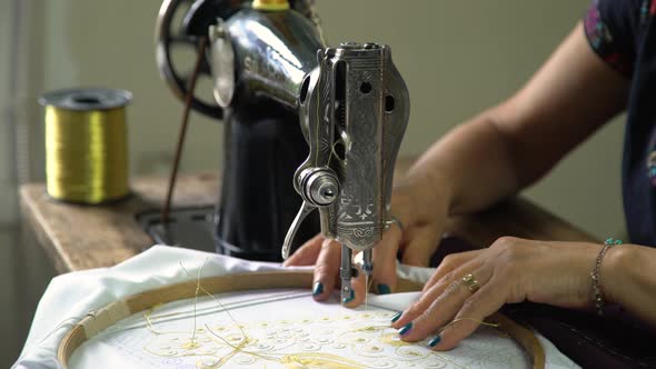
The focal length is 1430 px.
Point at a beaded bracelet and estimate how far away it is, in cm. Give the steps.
Position in the image: (596, 276)
Endpoints: (597, 313), (608, 238)
Span in the image = sqrt((608 - 597)^2 + (313 - 238)^2) = 76 px
Real span: about 5.0 cm
Distance = focal length * real span / span in the image = 1430 * 5.0 / 76 = 94.1 cm
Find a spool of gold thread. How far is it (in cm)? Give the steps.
Position in the image: (86, 145)
Endpoints: (83, 89), (90, 203)
Span in the image = sqrt((90 - 83)^2 + (203 - 89)^2) = 114 px
Real span: about 9.7 cm
Distance = focal length * real span / span in the image = 1430 * 9.7 / 114 = 121.7 cm
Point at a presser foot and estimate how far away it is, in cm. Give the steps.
Position in the image: (347, 275)
Endpoints: (345, 246), (347, 302)
Span in the image = sqrt((347 - 345)^2 + (302 - 246)^2) = 56 px
Real span: about 3.5 cm
Distance = focal length * real span / span in the image = 1430 * 3.5 / 56 = 89.4 cm
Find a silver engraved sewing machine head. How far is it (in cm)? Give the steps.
Position in the image: (351, 147)
Endpoints: (343, 296), (358, 45)
Span in the image = sqrt((358 - 343)^2 + (296 - 45)^2) = 251 px
Real span: about 15.1 cm
Distance = focal length * real span / span in the image = 1430 * 15.1 / 251 = 86.0 cm
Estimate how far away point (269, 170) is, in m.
1.05
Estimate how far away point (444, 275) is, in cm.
94.1
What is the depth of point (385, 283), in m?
0.98
